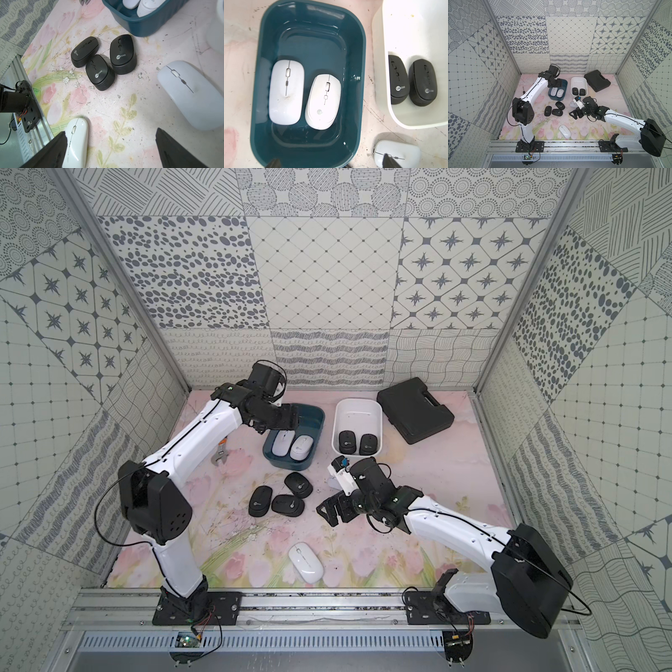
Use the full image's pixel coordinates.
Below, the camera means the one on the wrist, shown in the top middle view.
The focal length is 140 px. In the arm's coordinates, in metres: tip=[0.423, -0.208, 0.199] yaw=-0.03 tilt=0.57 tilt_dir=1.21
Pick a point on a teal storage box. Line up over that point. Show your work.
Teal storage box: at (258, 76)
Going straight down, the gripper lands at: (314, 125)
Error right in the image ~ -0.083 m
Error up in the image ~ 0.075 m
Image right, in the arm's axes = (cos(yaw), sin(yaw)) = (cos(-0.03), sin(-0.03)) = (1.000, -0.030)
Image up, in the arm's axes = (-sin(yaw), cos(yaw)) = (0.030, 1.000)
Move = error right * image right + error up * image up = -0.083 * (1.000, -0.030) + 0.075 * (0.030, 1.000) = (-0.081, 0.077) m
New position = tip + move = (0.423, -0.208) + (-0.081, 0.077) = (0.342, -0.131) m
Distance to move = sqrt((-0.081)**2 + 0.077**2) = 0.112 m
Lined up before the move (within 0.02 m)? 0.112 >= 0.02, so no
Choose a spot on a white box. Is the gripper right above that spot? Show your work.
White box: at (420, 13)
Going straight down, the gripper lands at: (314, 125)
Error right in the image ~ 0.240 m
Error up in the image ~ 0.227 m
Image right, in the arm's axes = (cos(yaw), sin(yaw)) = (cos(-0.03), sin(-0.03)) = (1.000, -0.030)
Image up, in the arm's axes = (-sin(yaw), cos(yaw)) = (0.030, 1.000)
Move = error right * image right + error up * image up = 0.240 * (1.000, -0.030) + 0.227 * (0.030, 1.000) = (0.247, 0.220) m
New position = tip + move = (0.423, -0.208) + (0.247, 0.220) = (0.670, 0.012) m
Distance to move = sqrt(0.247**2 + 0.220**2) = 0.331 m
Lined up (within 0.02 m)? 0.331 >= 0.02, so no
